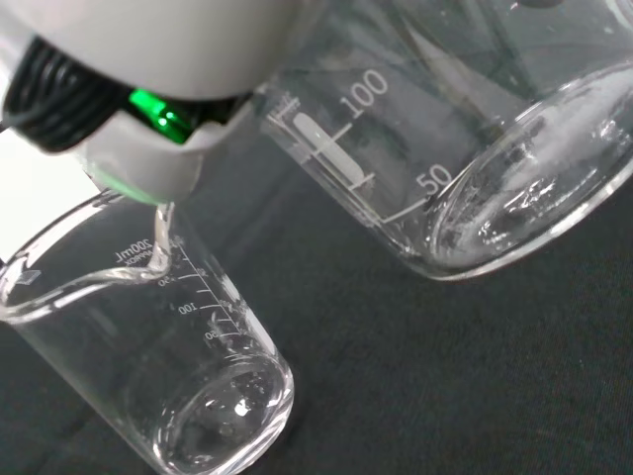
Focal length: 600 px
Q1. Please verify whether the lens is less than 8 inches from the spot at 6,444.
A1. No.

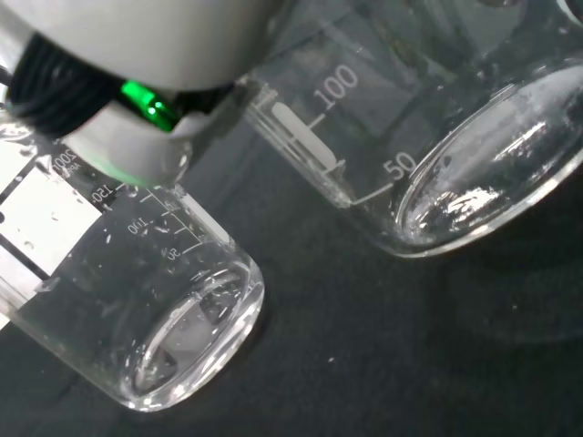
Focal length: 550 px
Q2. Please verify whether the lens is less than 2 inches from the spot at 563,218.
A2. No.

